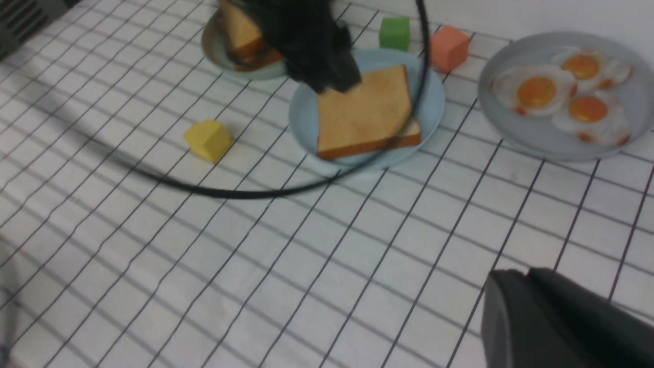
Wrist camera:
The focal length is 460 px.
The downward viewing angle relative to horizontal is 54°.
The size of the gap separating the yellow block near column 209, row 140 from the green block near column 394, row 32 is 22.7 centimetres.
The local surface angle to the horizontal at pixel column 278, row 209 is 0°.
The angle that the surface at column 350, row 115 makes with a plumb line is 86°.
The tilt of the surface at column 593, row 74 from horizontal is 6°.
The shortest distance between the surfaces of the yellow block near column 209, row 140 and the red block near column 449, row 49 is 26.8 centimetres.
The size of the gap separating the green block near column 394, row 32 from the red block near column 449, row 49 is 3.0 centimetres.
